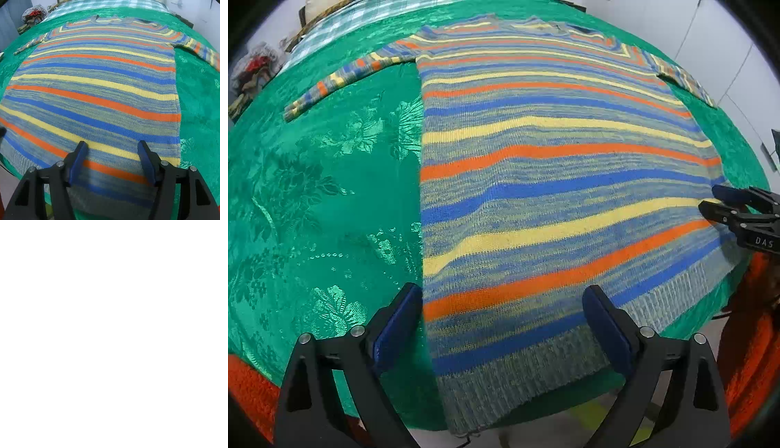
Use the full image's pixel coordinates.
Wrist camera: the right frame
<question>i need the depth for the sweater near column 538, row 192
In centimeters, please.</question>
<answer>11.5</answer>
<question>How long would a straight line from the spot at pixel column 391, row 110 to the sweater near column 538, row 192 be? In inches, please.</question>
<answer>5.4</answer>
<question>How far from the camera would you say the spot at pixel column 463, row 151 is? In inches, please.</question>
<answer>4.9</answer>
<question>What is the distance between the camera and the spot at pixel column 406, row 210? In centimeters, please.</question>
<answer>11.0</answer>
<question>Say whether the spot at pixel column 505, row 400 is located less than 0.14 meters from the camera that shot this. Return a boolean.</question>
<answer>true</answer>
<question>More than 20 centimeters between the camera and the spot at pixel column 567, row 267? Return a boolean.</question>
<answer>false</answer>
